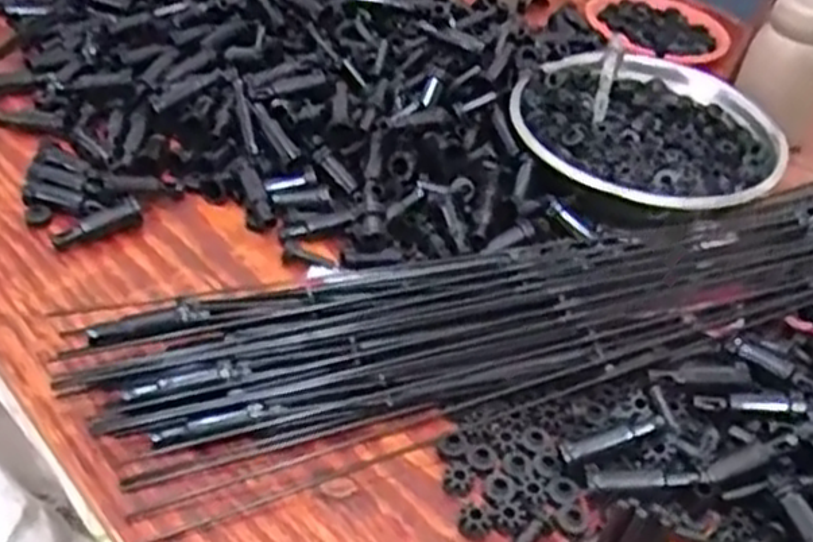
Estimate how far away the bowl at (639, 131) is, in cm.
77.8
